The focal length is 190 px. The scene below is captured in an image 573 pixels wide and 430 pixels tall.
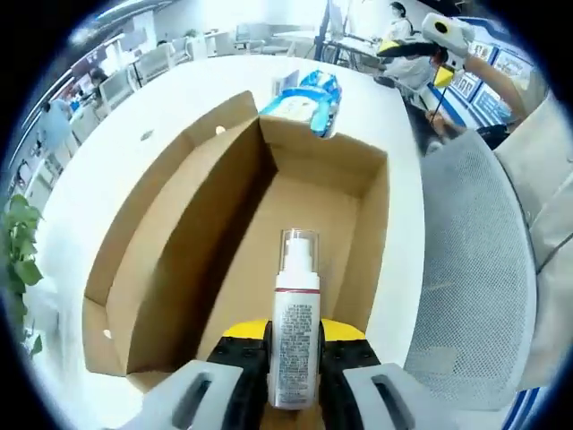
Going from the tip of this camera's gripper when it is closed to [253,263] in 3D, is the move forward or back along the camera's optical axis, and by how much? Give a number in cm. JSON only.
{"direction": "forward", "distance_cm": 8.3}

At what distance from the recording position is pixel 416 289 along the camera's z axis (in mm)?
209

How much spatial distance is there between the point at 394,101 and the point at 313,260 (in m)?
0.633

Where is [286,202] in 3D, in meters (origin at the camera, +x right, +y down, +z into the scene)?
(-0.012, -0.039, 0.241)

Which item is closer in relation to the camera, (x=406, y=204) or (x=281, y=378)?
(x=281, y=378)

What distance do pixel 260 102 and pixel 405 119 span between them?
38.9 cm

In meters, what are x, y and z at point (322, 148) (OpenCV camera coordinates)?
(0.031, -0.097, 0.197)

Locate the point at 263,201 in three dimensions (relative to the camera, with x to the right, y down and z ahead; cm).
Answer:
(-4.1, -4.2, 24.0)

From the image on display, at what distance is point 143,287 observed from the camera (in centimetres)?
10.5

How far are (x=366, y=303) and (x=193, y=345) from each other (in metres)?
0.185

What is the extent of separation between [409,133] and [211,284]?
0.515 meters

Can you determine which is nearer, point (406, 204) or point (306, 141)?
point (306, 141)

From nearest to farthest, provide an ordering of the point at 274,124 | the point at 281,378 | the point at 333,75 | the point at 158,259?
1. the point at 281,378
2. the point at 158,259
3. the point at 274,124
4. the point at 333,75

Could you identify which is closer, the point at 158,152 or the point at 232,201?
the point at 232,201

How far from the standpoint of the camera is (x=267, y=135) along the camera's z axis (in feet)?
0.660

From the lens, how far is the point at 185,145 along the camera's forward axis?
9.71 inches

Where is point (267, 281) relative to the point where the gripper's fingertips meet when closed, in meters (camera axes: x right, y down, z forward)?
(-0.028, 0.002, 0.076)

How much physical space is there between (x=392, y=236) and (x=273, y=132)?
0.673 feet

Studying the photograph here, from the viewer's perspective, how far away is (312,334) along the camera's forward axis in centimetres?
9.8

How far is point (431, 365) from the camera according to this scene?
149 mm

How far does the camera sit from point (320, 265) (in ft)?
0.697

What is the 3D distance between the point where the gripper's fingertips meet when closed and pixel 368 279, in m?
0.062

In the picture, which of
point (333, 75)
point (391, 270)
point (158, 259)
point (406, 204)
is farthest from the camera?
point (333, 75)

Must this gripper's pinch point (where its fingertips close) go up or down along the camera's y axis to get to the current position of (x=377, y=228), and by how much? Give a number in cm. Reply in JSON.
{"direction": "up", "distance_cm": 5.4}

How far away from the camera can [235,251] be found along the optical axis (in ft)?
0.692

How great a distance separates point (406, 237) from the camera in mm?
238

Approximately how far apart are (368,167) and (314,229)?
0.327 feet
